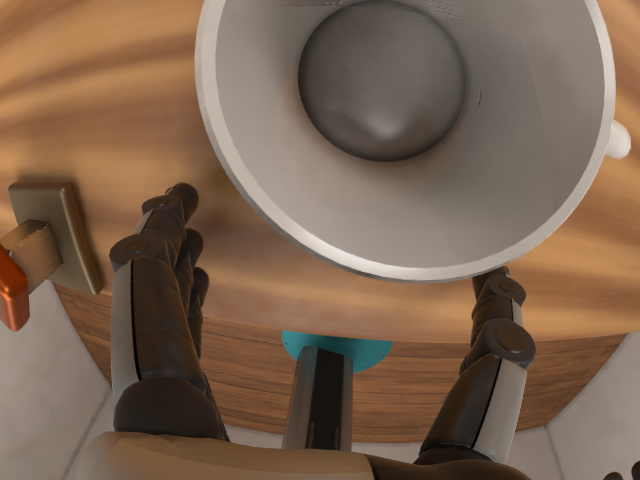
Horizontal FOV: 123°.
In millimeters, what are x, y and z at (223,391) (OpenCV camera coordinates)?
(-677, 1062, 1826)

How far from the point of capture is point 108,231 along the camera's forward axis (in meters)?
0.164

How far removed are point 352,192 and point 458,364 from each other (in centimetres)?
177.6

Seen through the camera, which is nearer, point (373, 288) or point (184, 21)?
point (184, 21)

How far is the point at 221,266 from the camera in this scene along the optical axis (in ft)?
0.551

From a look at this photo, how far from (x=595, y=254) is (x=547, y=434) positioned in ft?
11.081

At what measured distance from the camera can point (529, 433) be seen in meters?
1.976

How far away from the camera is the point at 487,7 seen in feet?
0.191

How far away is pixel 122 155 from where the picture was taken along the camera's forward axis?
0.138 m

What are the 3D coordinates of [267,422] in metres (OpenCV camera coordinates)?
(-0.411, 1.430, 2.005)

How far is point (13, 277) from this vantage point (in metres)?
0.106

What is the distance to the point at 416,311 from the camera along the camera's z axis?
0.173 meters

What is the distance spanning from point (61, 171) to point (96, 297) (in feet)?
6.262

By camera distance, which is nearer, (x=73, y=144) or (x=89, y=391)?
(x=73, y=144)

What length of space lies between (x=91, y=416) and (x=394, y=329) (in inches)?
121.67

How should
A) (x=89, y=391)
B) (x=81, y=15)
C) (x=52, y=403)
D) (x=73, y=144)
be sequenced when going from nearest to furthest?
1. (x=81, y=15)
2. (x=73, y=144)
3. (x=52, y=403)
4. (x=89, y=391)

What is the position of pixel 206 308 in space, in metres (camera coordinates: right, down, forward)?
(-0.076, 0.046, 0.187)

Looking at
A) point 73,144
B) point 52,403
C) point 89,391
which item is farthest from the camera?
point 89,391

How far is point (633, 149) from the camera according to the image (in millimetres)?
104

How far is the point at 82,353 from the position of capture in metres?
1.825

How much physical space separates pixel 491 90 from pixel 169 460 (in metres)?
0.127

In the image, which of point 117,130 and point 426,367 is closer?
point 117,130

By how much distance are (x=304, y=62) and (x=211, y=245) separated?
109 mm
